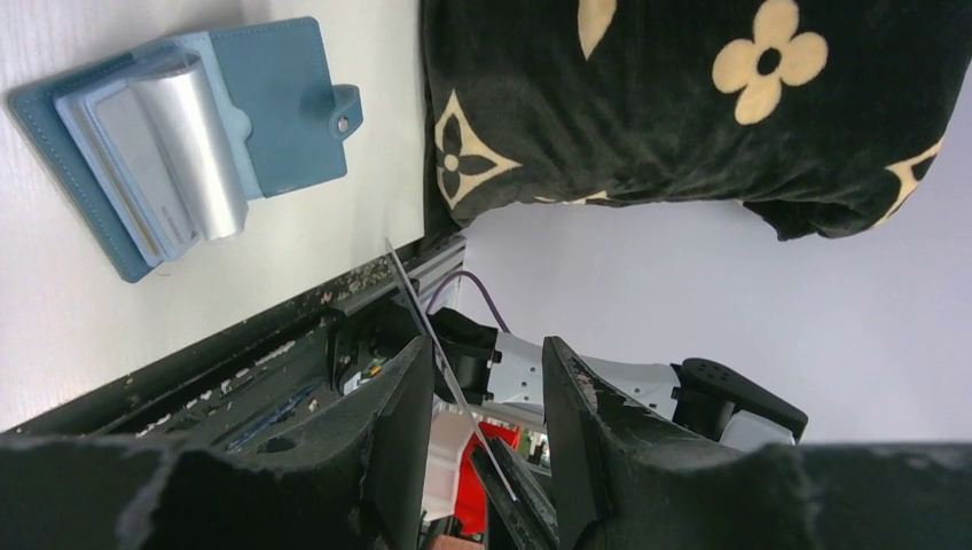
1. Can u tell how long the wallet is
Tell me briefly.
Judging from the image, the wallet is about 14.6cm long.
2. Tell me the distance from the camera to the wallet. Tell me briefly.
The wallet appears at a camera distance of 25.1cm.
